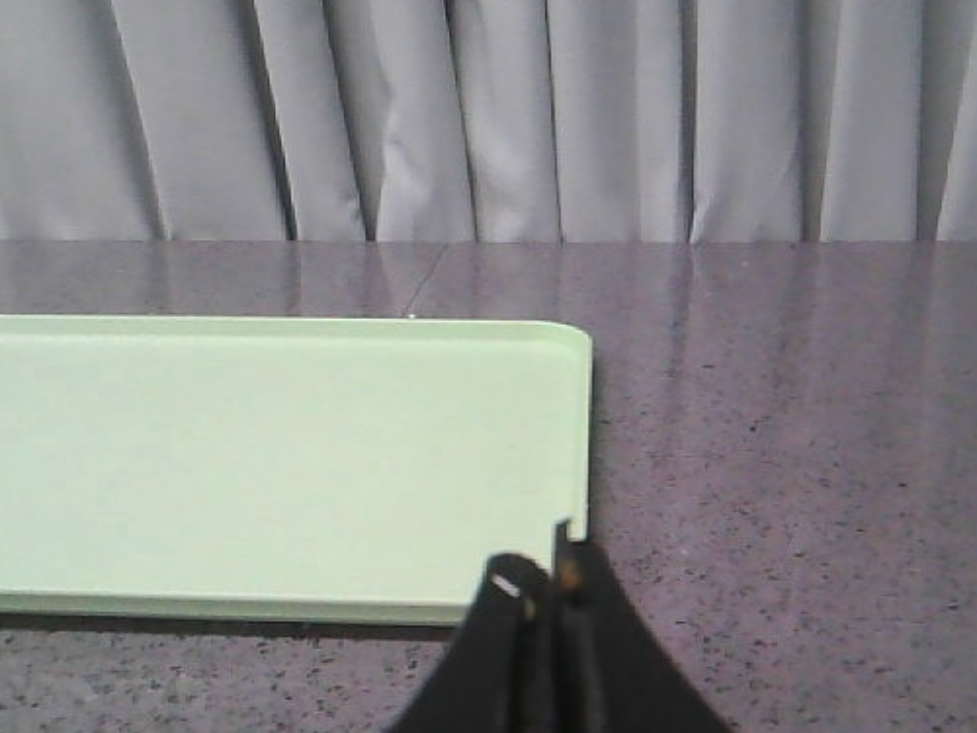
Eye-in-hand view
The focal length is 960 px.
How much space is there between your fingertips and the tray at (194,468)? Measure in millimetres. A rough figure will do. I'd put it at 298 mm.
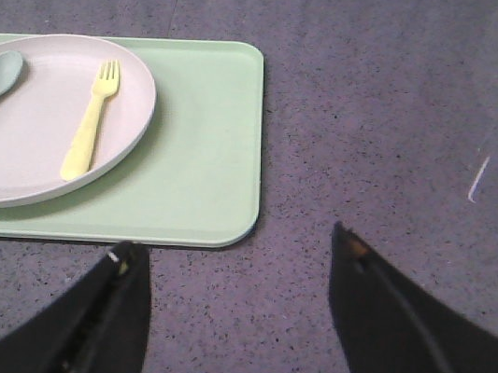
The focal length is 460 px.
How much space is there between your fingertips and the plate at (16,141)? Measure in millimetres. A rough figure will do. I'd put it at 355 mm.
